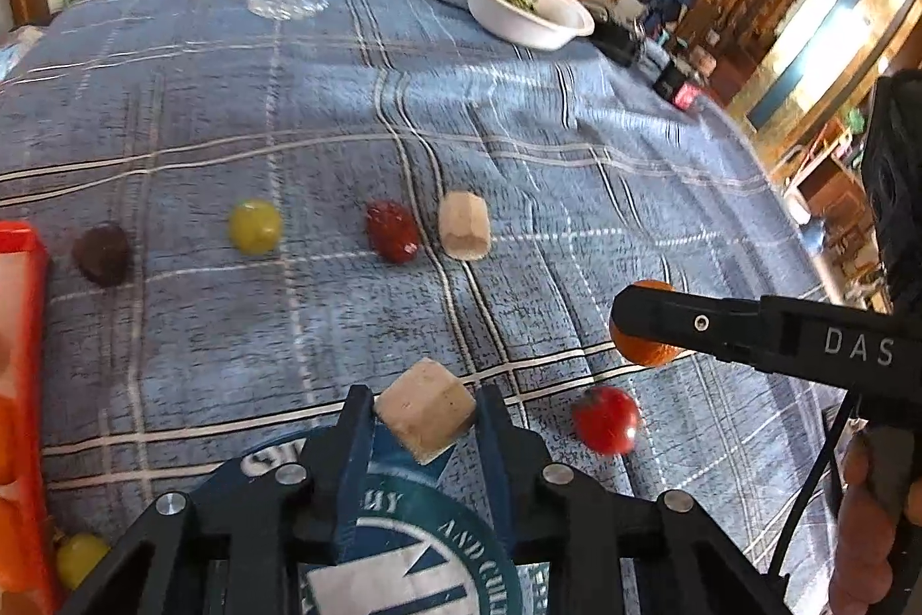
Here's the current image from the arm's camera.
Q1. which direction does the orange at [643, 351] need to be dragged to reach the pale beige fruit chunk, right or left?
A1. left

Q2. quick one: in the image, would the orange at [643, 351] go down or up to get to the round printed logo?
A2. down

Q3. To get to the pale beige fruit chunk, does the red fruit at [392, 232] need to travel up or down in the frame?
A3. down

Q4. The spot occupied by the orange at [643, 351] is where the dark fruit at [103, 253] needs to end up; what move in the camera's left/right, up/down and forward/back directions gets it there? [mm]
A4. right 220mm; down 39mm; forward 4mm

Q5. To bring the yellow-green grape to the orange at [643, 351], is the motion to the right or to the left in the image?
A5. right

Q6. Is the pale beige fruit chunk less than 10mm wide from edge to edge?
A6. nope

